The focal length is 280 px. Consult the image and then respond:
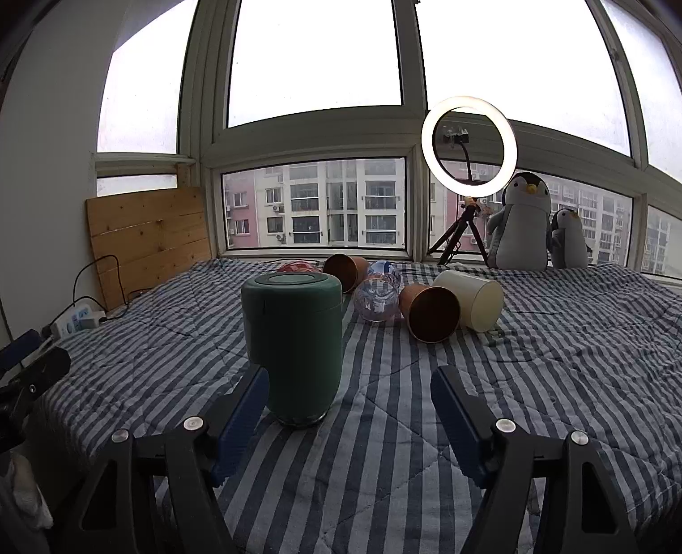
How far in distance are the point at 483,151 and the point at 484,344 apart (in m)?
0.556

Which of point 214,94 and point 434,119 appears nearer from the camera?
point 434,119

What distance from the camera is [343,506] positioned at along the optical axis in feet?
0.430

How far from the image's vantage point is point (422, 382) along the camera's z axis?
24.9cm

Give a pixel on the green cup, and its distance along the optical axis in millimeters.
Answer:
[294, 343], 176 millimeters

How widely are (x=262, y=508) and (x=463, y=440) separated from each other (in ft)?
0.475

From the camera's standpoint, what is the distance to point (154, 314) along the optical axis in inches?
17.02

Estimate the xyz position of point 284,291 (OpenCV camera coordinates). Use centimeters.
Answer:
(-3.6, 0.9, 17.2)

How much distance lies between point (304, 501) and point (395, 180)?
2.618ft

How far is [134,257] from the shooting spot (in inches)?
22.41

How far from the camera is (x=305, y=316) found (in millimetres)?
176

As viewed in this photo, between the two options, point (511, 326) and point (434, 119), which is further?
point (434, 119)

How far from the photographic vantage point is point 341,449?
17.8 cm

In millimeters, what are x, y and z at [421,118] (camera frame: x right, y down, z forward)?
(218, -443, 655)

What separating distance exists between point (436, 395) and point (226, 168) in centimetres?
95.5

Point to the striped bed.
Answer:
(437, 433)

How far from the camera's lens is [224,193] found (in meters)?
0.899

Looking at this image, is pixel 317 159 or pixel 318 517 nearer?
pixel 318 517

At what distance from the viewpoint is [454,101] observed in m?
0.503
